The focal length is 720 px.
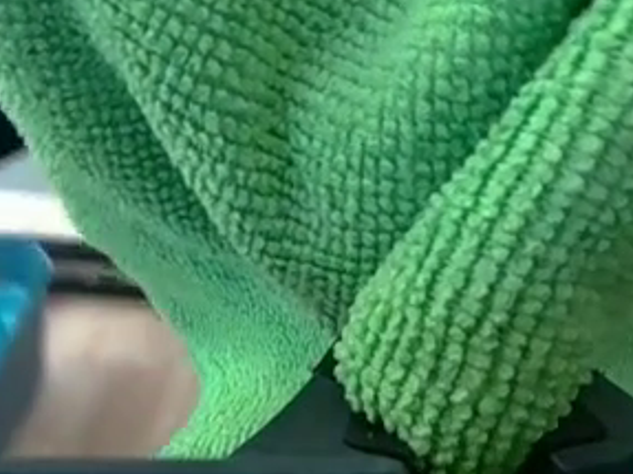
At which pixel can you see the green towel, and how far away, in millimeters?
(464,422), 69 millimeters

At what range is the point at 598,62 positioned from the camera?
0.069 meters

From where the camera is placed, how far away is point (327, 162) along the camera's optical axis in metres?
0.087

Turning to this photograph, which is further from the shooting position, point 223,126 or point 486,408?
point 223,126

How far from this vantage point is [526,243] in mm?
70

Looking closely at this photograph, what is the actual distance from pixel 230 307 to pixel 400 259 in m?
0.039

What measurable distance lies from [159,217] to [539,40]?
0.193ft

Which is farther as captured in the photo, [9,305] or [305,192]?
[9,305]

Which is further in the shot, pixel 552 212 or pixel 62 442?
pixel 62 442

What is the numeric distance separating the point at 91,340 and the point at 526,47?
69.1 cm

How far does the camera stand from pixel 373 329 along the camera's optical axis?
7.3 cm

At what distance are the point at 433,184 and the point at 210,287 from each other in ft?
0.137

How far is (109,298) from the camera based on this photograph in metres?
0.765

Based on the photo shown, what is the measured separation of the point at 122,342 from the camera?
2.334 ft

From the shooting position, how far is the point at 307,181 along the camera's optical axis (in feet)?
0.291

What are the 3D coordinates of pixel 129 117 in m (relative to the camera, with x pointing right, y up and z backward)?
(-0.026, 0.017, -0.101)

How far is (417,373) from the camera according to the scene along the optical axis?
7.3cm

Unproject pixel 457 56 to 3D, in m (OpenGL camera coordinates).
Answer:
(0.016, 0.020, -0.077)
